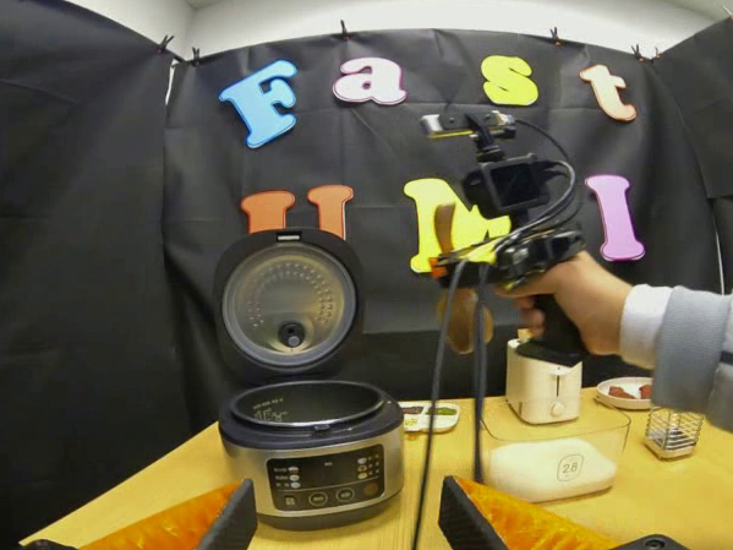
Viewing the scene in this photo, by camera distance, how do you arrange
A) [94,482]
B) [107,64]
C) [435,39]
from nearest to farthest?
[94,482]
[107,64]
[435,39]

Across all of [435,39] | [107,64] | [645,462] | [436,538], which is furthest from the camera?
[435,39]

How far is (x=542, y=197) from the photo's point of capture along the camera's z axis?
317mm

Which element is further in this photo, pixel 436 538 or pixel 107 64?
pixel 107 64

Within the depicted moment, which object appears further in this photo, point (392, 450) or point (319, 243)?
point (319, 243)

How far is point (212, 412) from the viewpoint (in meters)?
1.03

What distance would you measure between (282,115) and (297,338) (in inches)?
36.98

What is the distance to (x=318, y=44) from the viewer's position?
1.19 m

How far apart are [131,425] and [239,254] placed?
72.8 centimetres

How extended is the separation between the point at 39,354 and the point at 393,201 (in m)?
1.03

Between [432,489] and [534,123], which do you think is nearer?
[432,489]

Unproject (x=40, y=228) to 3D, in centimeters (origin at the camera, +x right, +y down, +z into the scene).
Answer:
(-78.9, -15.8, 69.7)

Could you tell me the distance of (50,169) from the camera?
2.373ft

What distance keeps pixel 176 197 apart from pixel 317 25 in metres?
0.94

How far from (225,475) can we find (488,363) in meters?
0.74

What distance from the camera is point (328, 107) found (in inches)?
45.17

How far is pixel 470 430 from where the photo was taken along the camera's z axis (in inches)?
25.74

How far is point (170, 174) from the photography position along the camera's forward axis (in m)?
1.13

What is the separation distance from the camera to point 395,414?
41.2cm

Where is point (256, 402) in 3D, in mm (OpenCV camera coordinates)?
(-149, 191, 481)

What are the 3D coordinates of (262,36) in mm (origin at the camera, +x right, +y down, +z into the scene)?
(-405, -1104, 1244)

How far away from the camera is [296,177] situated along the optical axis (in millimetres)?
1124

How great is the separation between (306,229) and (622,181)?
41.37 inches
